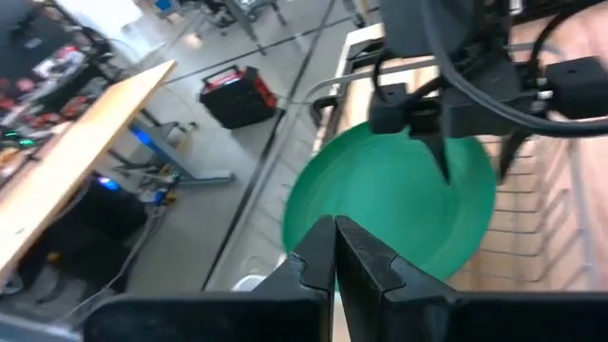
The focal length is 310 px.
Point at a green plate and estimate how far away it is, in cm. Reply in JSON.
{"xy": [370, 180], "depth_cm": 41.1}
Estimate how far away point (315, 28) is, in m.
3.077
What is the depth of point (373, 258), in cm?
7.2
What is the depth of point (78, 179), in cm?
133.7
